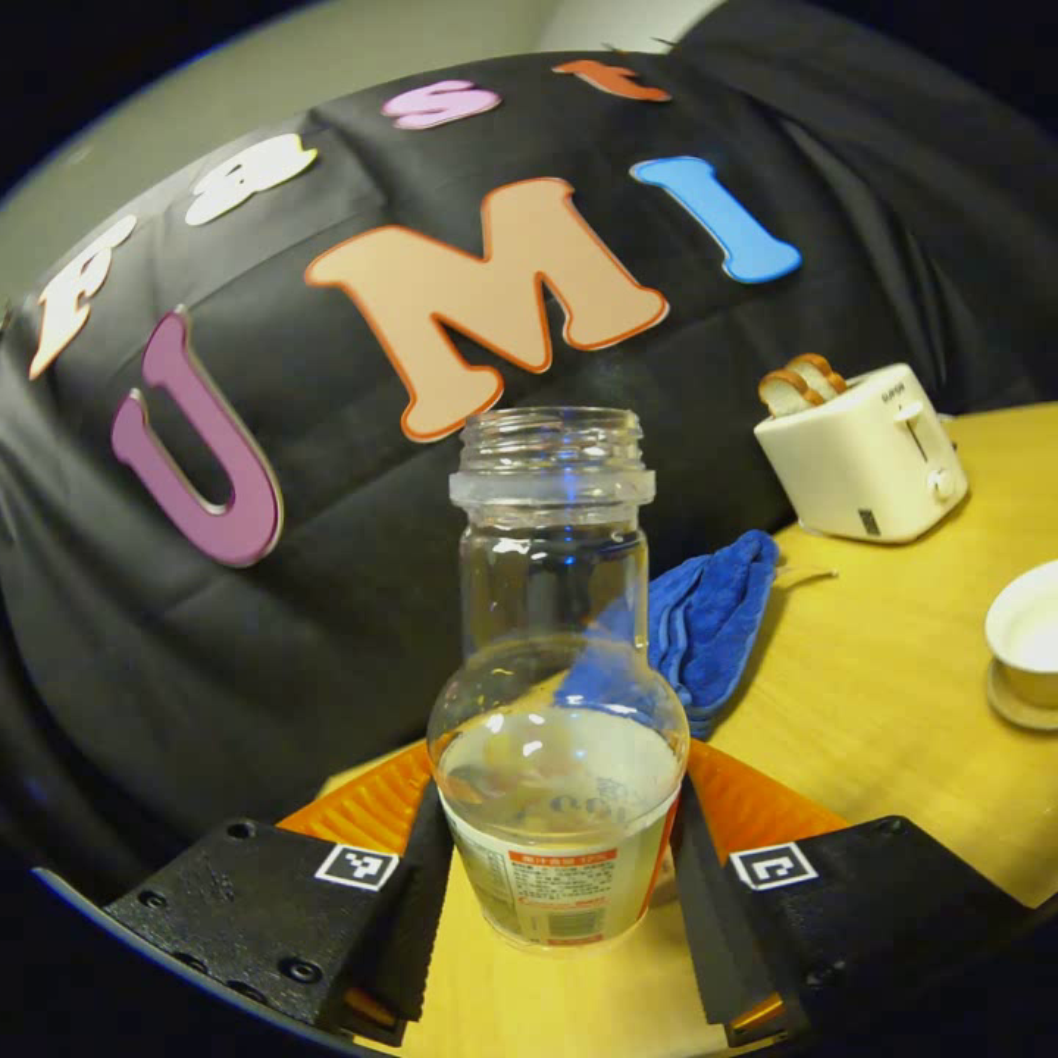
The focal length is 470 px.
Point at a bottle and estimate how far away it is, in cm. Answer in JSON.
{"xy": [554, 725], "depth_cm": 8.8}
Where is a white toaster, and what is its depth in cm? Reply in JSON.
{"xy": [861, 453], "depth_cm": 33.3}
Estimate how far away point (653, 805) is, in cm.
8.6
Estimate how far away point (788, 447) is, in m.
0.443
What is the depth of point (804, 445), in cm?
41.0
